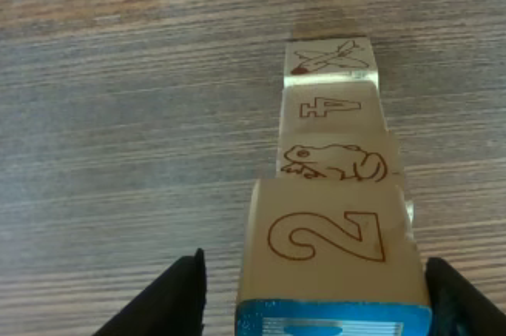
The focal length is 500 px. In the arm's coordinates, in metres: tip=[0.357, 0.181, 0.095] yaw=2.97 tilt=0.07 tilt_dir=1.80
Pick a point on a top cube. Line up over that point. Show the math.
Top cube: pixel (329, 60)
Spot straight below the gripper: (312, 280)
Error right in the picture ~ 0.007 m
Error up in the picture ~ 0.007 m
Picture right, in the arm's axes = (cos(yaw), sin(yaw)) = (cos(2.97), sin(2.97)) = (-0.985, 0.171)
Picture up, in the arm's axes = (-sin(yaw), cos(yaw)) = (-0.171, -0.985)
Move = error right * picture right + error up * picture up = 0.007 * (-0.985, 0.171) + 0.007 * (-0.171, -0.985) = (-0.008, -0.006) m
Goal = tip + move = (0.357, 0.181) + (-0.008, -0.006) = (0.349, 0.175) m
Distance to move = sqrt((-0.008)**2 + (-0.006)**2) = 0.010 m
Already lined up (within 0.02 m)? 0.010 < 0.02, so yes
